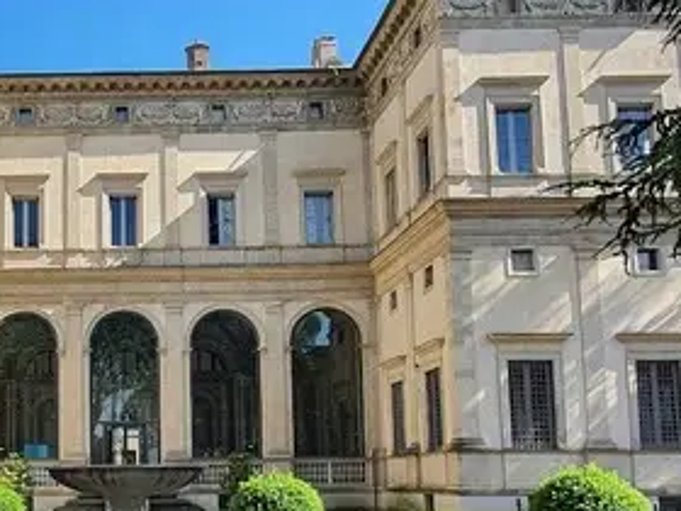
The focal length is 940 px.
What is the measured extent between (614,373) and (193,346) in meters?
12.5

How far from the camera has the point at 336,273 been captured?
28225 millimetres

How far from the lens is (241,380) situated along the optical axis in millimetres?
29831

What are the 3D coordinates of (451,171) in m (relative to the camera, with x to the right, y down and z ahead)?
(2.36, -1.88, 24.01)

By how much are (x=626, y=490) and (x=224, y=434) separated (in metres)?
17.0

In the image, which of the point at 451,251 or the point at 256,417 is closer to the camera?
the point at 451,251

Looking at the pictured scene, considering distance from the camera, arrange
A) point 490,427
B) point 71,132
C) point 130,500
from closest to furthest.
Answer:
1. point 130,500
2. point 490,427
3. point 71,132

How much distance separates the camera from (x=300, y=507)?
55.7 ft

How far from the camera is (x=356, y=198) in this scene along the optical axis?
1135 inches

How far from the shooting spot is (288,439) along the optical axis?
26637 mm

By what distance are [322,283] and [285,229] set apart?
1.88 m

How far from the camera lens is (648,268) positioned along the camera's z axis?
81.4 feet

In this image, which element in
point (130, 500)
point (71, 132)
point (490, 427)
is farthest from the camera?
point (71, 132)

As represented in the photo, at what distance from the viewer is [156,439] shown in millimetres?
26638

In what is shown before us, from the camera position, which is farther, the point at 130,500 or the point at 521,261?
the point at 521,261

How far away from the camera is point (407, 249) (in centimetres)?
2607

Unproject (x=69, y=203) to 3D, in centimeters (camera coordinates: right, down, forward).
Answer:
(-785, -160, 2680)

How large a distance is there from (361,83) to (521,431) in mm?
11725

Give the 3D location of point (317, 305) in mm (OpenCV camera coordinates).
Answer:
(-783, 1461, 27885)

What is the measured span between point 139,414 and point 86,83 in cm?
992

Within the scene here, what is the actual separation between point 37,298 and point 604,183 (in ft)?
65.1

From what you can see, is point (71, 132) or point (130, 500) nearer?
point (130, 500)

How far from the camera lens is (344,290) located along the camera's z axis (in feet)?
92.9
